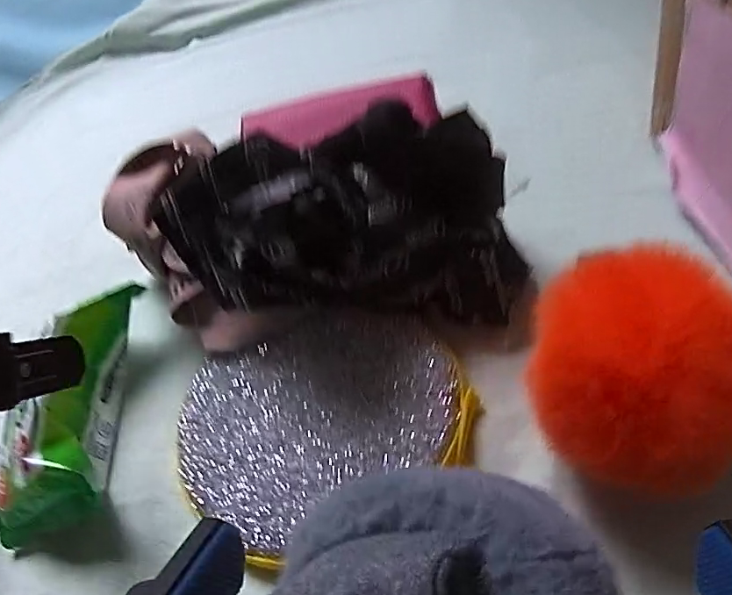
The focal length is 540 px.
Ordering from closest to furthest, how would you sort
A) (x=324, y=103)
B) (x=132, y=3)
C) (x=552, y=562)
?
(x=552, y=562) → (x=324, y=103) → (x=132, y=3)

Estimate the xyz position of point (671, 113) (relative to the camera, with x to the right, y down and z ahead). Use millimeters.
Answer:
(130, -87, 202)

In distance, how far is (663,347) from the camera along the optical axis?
10.2 centimetres

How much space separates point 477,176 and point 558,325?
0.076m

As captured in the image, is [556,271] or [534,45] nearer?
[556,271]

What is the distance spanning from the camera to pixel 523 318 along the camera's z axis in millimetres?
181

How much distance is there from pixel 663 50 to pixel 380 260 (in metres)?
0.157

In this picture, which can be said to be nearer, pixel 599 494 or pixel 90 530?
pixel 599 494

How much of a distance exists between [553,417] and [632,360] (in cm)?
2.3

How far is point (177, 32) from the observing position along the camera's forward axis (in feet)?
1.526

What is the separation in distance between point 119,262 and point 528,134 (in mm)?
214

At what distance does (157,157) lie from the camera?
212 millimetres

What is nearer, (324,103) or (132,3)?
(324,103)

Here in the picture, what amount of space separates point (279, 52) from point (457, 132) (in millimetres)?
264

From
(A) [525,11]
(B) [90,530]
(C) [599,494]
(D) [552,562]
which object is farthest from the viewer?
(A) [525,11]

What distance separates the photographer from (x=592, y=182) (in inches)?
8.66

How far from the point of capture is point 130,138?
0.352 m

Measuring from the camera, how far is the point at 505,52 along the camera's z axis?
1.026ft

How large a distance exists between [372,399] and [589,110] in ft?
0.645

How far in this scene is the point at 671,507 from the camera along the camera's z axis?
12.7cm

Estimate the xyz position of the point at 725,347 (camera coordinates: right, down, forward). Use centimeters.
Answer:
(7.8, 0.9, 9.9)

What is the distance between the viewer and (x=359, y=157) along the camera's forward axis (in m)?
0.171

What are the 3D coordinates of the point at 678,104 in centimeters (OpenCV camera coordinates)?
(12.6, -8.6, 19.0)
